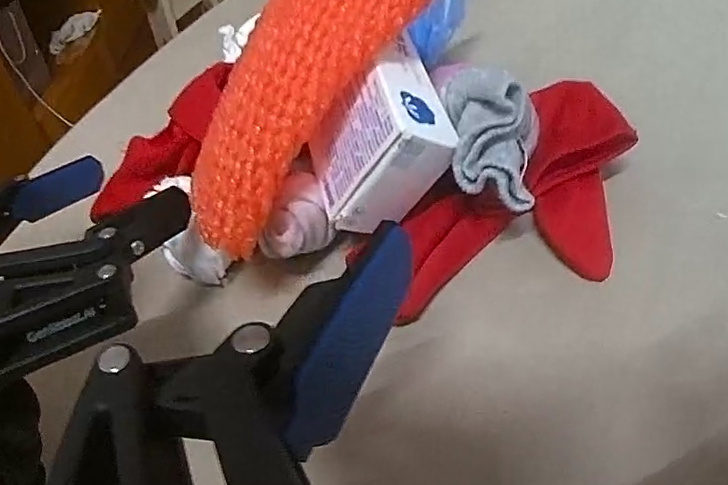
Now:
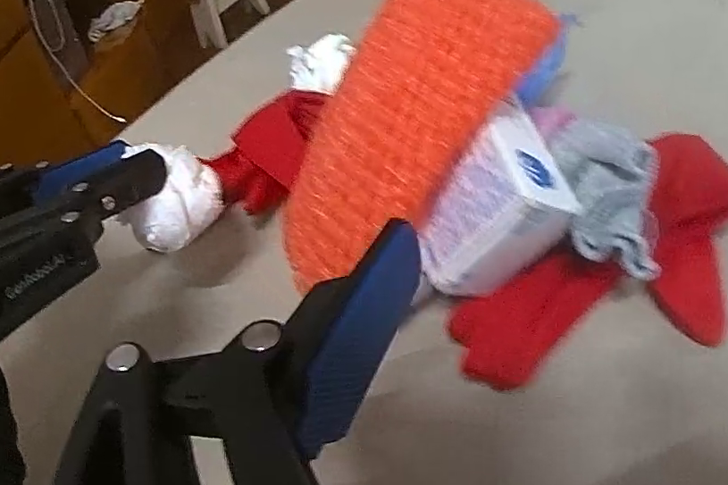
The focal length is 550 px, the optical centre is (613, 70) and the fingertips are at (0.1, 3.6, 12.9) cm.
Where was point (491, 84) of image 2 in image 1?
[376, 29]
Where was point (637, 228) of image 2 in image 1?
[512, 160]
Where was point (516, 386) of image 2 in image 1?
[409, 320]
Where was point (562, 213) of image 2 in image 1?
[441, 147]
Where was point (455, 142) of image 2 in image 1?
[340, 80]
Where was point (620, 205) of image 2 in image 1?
[495, 139]
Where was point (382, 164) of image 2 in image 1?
[274, 101]
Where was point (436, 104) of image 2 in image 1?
[326, 47]
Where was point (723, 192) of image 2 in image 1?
[606, 130]
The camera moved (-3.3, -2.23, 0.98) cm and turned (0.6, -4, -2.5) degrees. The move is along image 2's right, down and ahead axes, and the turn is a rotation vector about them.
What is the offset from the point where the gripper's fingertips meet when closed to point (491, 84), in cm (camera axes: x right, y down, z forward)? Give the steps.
In image 1: (376, 29)
Lens distortion: too large to triangulate
Depth ~ 19.0 cm
Right of the camera = (x - centre x) * depth / focal length = (491 - 613) * 19.0 / 550 = -4.2 cm
Down from the camera = (y - centre y) * depth / focal length = (84 - 70) * 19.0 / 550 = 0.5 cm
Offset = (right, down, depth) - fingertips = (-4.2, 0.5, 19.0) - (0.1, 3.6, 12.9) = (-4.3, -3.1, 6.1) cm
If I closed now, would that point be between the fingertips? no
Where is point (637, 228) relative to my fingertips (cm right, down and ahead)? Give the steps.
In image 1: (512, 160)
Lens distortion: small
With the camera's turn undone = (512, 160) rotated by (-0.6, 4, 2.5) degrees = (547, 161)
Parallax in x = 547 - 637 = -90 px
Pixels from centre = 547 - 613 = -66 px
Depth = (focal length * move right - pixels from centre * move ahead) / parallax = (550 * (-3.3) - (-66) * 0.98) / (-90) = (-1815 - (-64.68)) / (-90) = -1750.32 / (-90) = 19.4 cm
Right of the camera ~ 0.9 cm
Down from the camera ~ 5.7 cm
Offset = (right, down, depth) - fingertips = (0.9, 5.7, 19.4) - (0.1, 3.6, 12.9) = (0.8, 2.1, 6.5) cm
If I closed now, would that point be between the fingertips? no
